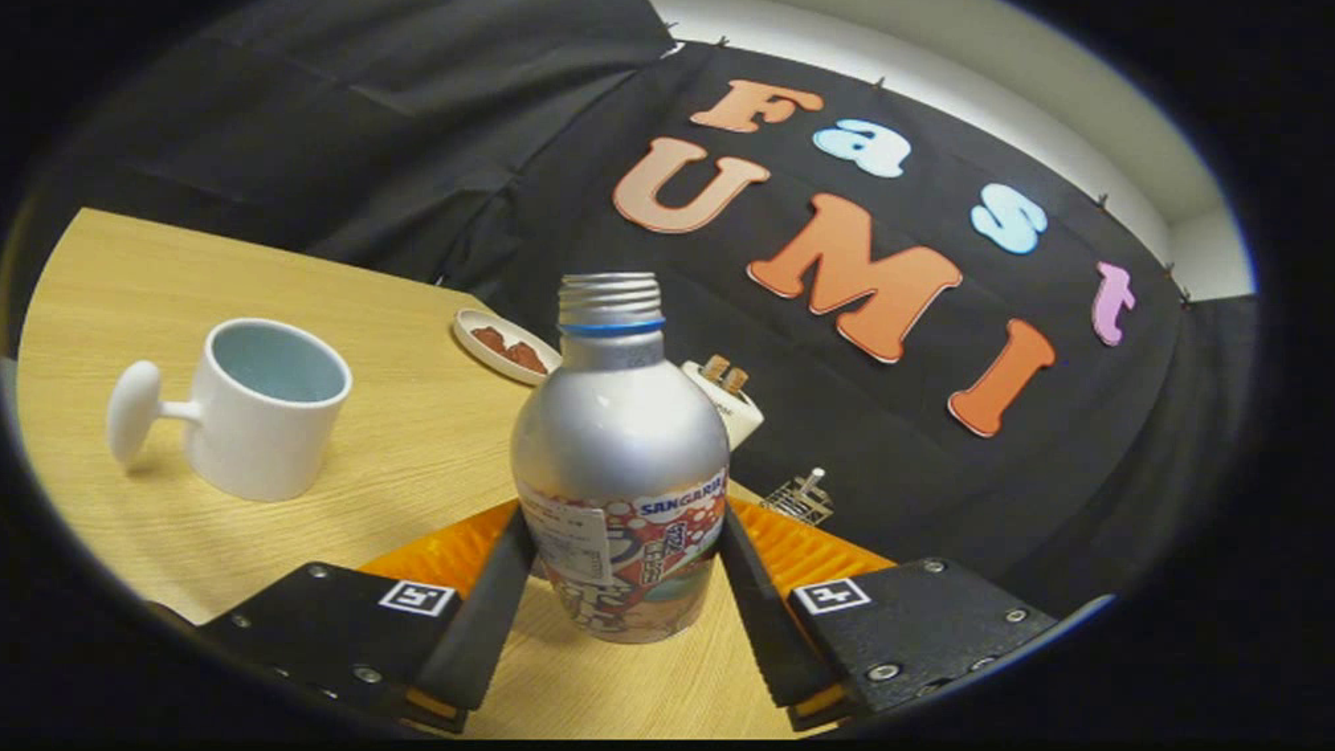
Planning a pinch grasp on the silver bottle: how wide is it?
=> Measured across, the silver bottle comes to 5.7 cm.
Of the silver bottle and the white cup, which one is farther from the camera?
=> Comparing the silver bottle and the white cup, the more distant object is the white cup.
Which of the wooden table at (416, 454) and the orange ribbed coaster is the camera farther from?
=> Of the wooden table and the orange ribbed coaster, the one with the larger depth is the wooden table.
